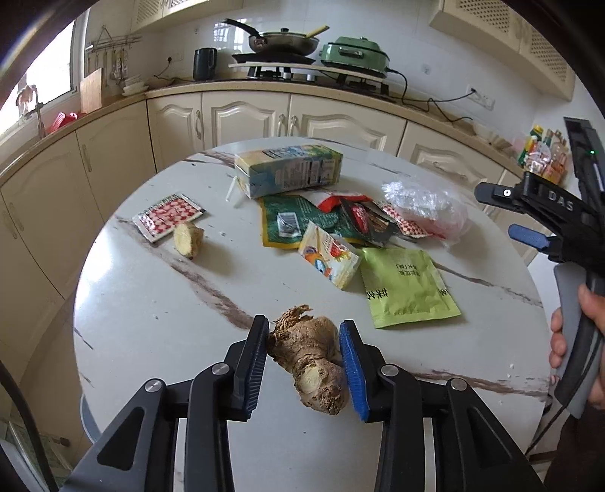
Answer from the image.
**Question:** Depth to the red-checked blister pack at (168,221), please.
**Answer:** Somewhere near 23.4 centimeters.

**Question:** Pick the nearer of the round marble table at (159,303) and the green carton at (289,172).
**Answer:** Looks like the round marble table.

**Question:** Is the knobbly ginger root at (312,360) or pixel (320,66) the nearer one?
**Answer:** That's the knobbly ginger root at (312,360).

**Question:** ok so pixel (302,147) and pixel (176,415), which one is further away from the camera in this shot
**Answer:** Pixel (302,147) is the more distant one.

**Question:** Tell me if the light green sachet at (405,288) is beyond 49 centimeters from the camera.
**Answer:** No

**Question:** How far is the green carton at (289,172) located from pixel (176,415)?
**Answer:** Close to 27.0 centimeters.

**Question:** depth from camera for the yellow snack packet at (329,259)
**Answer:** I'd say 20.0 centimeters.

